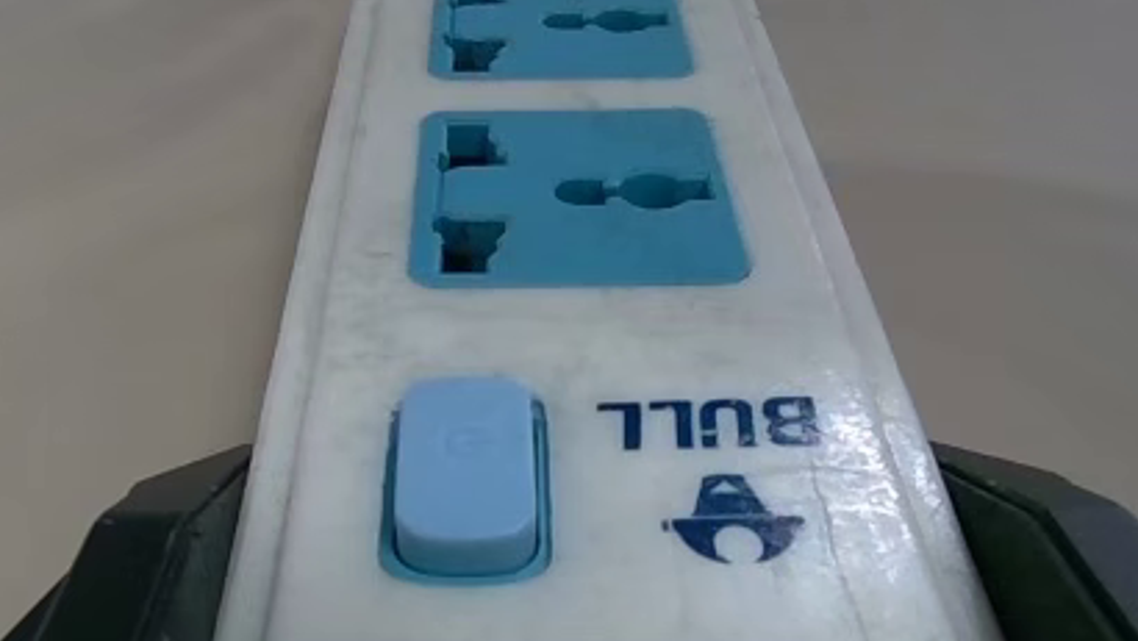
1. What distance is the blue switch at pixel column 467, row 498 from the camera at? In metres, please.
Around 0.080 metres.
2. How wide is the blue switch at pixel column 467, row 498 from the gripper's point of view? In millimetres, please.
About 11 millimetres, judging by the image.
